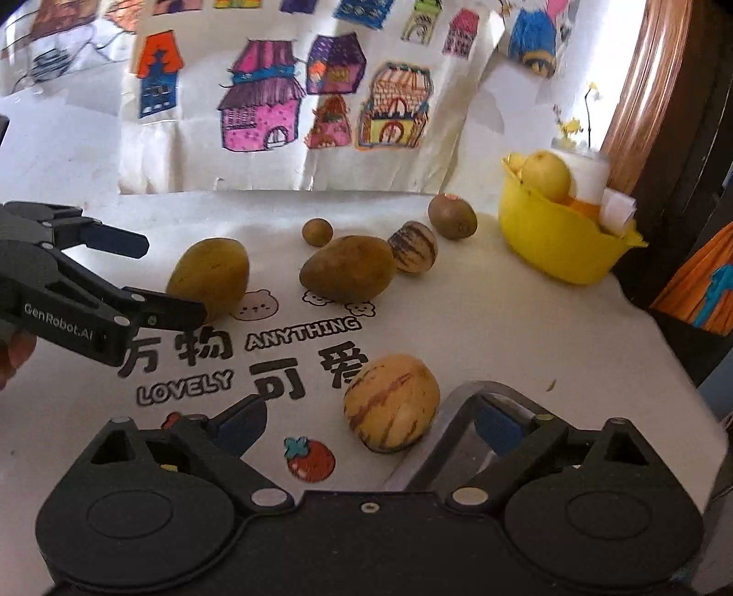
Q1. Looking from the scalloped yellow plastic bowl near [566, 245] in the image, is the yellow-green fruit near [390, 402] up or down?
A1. down

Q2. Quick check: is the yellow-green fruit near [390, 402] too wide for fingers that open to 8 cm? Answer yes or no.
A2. no

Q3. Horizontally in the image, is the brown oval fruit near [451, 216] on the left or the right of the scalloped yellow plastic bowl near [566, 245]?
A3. left

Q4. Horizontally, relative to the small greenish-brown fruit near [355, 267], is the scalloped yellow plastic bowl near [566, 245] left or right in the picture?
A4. right

